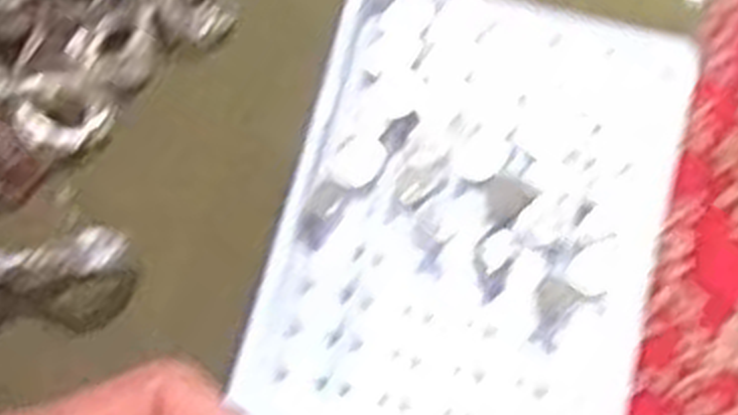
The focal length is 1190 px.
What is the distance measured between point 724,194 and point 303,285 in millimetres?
111

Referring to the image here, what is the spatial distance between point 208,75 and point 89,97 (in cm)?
3.2

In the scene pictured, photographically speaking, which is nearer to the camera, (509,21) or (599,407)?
(599,407)

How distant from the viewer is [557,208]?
30.0 cm

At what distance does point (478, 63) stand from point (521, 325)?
70mm

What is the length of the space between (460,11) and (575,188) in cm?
5.8

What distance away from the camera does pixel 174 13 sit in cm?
33.0

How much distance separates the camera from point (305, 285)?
30.1cm

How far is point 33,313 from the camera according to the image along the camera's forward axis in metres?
0.312

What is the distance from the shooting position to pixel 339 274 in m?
0.302

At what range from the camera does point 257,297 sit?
29.9 centimetres

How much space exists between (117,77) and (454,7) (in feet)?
0.304

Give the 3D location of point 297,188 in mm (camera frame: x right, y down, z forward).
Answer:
(-18, -5, 307)

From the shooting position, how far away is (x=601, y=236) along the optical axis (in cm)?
29.7

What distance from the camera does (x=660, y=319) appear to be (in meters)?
0.297

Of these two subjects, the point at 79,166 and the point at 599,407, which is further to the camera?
the point at 79,166

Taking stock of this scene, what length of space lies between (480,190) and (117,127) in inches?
3.94

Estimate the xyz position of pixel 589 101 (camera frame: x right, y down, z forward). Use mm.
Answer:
(58, -28, 308)

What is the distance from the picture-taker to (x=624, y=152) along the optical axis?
11.90 inches

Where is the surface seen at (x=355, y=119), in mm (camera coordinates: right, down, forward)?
(-3, -23, 312)
